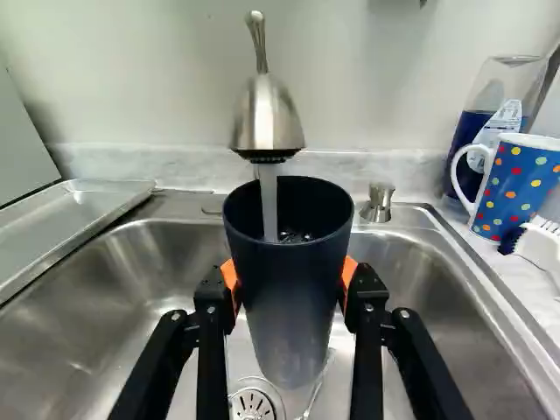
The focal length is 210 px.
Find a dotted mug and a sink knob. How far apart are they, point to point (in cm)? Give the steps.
Dotted mug: at (515, 188), depth ~ 26.9 cm
Sink knob: at (378, 202), depth ~ 34.6 cm
Difference across the image ~ 15.3 cm
Depth difference = 34.6 - 26.9 = 7.7 cm
Straight-line distance = sqrt(difference across the image**2 + depth difference**2) = sqrt(15.3**2 + 7.7**2) = 17.1 cm
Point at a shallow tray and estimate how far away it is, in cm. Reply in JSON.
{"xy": [65, 227], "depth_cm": 36.2}
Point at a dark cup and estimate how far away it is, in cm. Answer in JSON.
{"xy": [294, 297], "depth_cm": 10.1}
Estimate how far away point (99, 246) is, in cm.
32.5
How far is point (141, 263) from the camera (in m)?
0.374
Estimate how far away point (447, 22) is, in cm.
30.4
